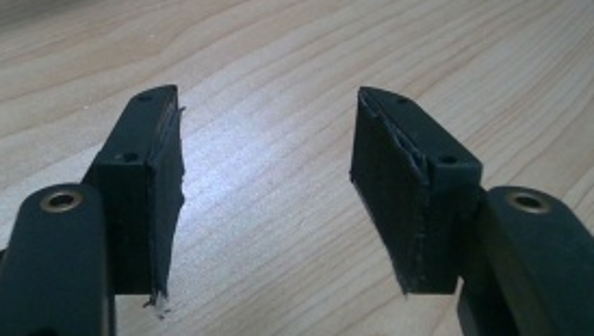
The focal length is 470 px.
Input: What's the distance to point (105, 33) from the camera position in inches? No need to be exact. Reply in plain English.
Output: Its depth is about 6 inches.
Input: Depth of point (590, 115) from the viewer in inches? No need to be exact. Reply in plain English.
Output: 9 inches, roughly.
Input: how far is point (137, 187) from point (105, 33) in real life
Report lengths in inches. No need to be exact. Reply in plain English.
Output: Close to 4 inches.
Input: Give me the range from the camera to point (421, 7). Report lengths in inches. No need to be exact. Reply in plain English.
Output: Estimated at 9 inches.
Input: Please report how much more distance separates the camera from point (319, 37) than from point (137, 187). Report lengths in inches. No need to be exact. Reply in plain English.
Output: Around 5 inches deeper.
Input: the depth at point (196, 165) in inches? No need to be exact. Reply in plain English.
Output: That's 6 inches.
